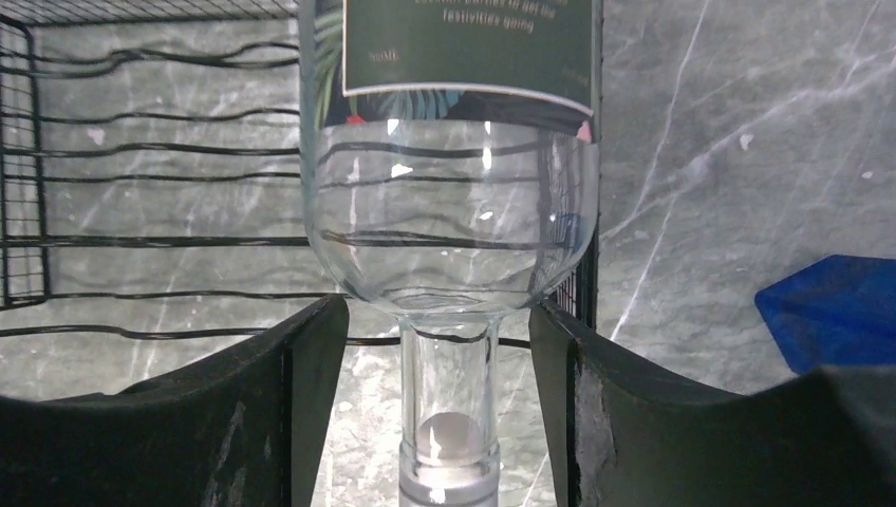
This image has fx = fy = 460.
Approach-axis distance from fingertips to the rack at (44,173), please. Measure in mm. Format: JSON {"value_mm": 171}
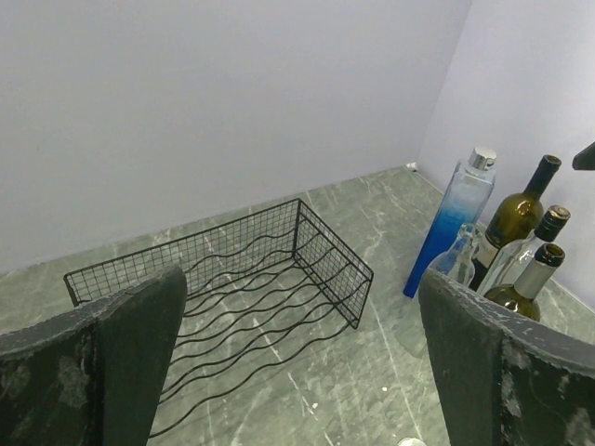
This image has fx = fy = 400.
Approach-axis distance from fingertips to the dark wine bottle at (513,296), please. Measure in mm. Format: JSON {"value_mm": 170}
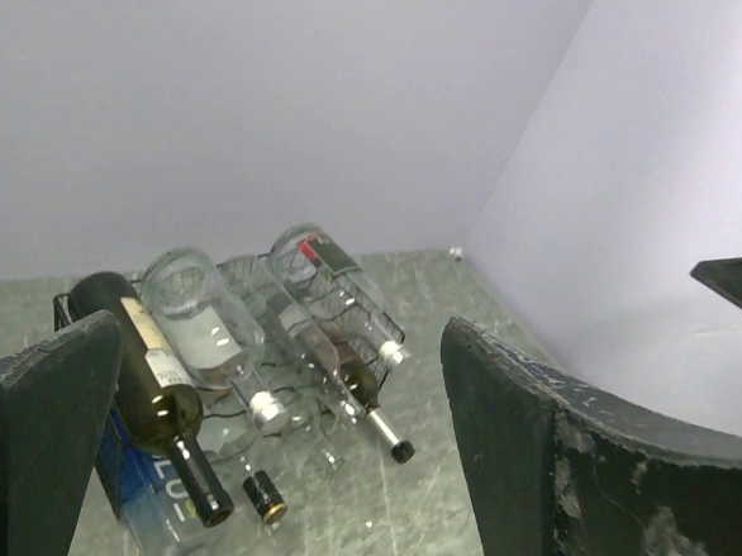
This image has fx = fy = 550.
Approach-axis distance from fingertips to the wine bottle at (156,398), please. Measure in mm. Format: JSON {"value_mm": 129}
